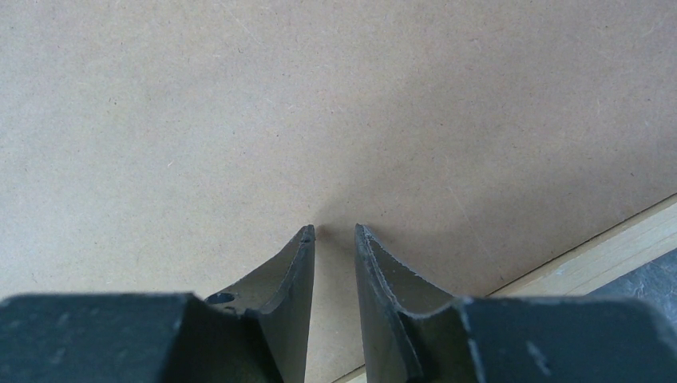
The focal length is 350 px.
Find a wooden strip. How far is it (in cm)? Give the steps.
Pixel: (640, 239)
Endpoints: (582, 244), (604, 284)
Size in the image = sqrt((604 - 582)^2 + (284 - 244)^2) = 46 px
Real size ≈ 1.8 cm
Distance from the camera = focal length * real size / size in the image = 350 * 1.8 / 46 = 13.7 cm
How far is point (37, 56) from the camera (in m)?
0.17
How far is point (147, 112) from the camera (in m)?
0.16
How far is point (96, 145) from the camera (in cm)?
17.0
